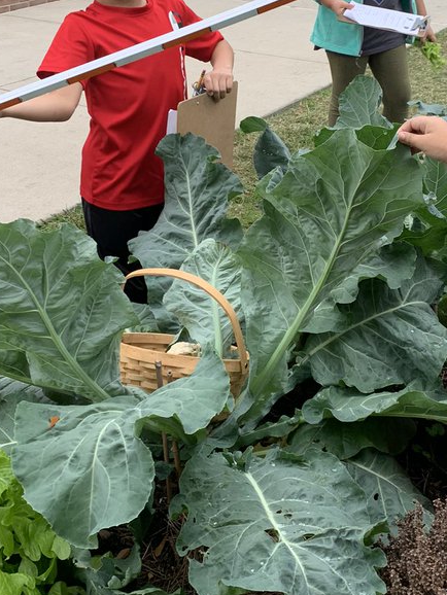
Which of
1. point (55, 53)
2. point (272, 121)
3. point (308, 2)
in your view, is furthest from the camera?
point (308, 2)

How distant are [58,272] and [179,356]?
0.33 meters

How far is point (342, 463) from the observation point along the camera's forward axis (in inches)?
83.7

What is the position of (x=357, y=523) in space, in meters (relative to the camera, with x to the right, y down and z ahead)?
(0.27, 0.44, 1.89)

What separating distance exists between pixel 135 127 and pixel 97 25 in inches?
13.2

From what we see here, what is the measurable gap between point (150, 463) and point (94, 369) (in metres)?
0.46

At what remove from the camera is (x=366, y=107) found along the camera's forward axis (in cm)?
276

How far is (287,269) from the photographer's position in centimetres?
224

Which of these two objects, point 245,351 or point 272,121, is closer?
point 245,351

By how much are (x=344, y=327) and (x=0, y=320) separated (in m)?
0.82

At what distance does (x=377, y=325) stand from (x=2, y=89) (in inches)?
188

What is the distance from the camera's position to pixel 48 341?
2.11 m

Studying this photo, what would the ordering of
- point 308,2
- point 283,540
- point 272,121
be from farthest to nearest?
1. point 308,2
2. point 272,121
3. point 283,540

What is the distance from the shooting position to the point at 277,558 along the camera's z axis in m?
1.79

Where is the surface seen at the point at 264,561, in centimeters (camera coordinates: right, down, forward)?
(8, 49, 180)

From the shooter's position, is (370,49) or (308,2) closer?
(370,49)

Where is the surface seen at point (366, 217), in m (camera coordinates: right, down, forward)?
(0.32, -0.18, 2.12)

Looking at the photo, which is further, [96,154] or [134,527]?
[96,154]

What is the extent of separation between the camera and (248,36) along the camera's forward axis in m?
8.36

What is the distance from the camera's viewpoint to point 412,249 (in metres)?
2.29

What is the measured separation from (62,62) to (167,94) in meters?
0.36

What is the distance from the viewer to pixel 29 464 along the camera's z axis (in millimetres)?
1756

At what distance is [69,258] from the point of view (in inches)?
81.1
